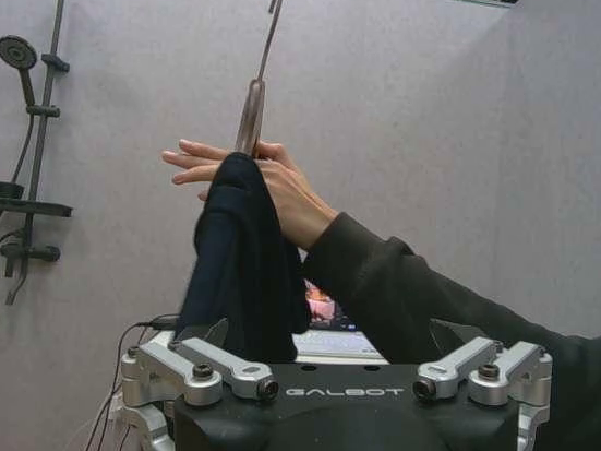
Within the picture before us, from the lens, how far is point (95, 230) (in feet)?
4.620

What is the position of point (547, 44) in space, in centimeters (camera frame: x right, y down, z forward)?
(92.7, -68.1, 134.6)

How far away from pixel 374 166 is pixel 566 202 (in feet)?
2.236

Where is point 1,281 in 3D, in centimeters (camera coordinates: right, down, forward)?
(-106.2, 19.7, 137.1)

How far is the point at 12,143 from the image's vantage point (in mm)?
1387

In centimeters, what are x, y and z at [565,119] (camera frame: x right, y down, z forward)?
(90.0, -35.9, 122.3)

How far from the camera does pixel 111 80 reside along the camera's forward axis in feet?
4.696

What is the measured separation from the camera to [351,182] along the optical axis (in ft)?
4.986

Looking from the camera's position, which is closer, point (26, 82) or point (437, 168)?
point (26, 82)

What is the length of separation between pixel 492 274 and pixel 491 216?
0.801 feet

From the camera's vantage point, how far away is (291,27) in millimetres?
1516

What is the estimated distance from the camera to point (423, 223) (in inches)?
60.73

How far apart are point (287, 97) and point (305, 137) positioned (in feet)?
0.577

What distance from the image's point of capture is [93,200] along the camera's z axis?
1412mm

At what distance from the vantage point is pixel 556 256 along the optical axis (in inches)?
47.82

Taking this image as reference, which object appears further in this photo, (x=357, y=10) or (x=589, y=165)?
(x=357, y=10)

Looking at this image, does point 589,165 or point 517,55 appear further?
point 517,55

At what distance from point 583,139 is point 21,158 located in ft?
6.311

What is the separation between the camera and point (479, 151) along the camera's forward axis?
62.54 inches

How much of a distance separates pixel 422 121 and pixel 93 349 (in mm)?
1554

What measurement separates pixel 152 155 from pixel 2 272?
0.666 meters
